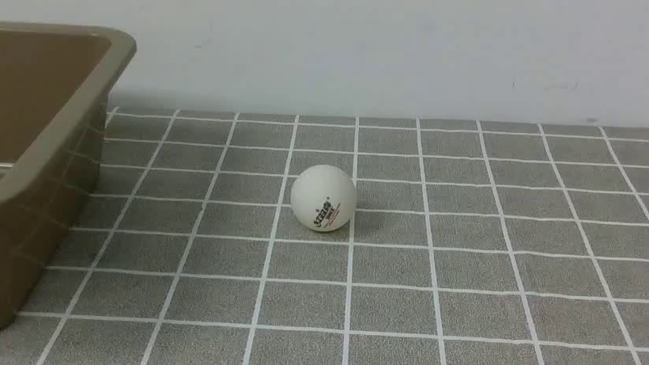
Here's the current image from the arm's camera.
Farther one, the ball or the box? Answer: The ball
